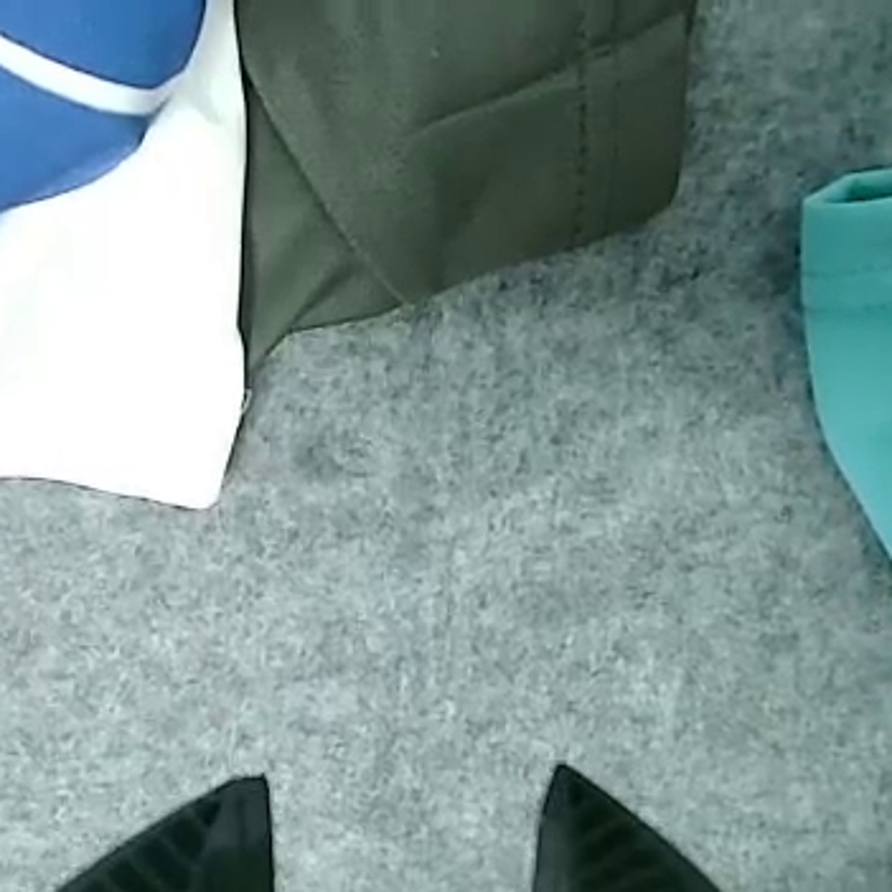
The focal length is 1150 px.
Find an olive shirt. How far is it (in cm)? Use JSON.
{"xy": [461, 125], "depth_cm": 16.8}
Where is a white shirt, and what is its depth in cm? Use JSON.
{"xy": [77, 334], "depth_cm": 17.0}
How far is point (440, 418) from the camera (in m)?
0.19
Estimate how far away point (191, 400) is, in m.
0.18
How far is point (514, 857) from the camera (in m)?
0.22
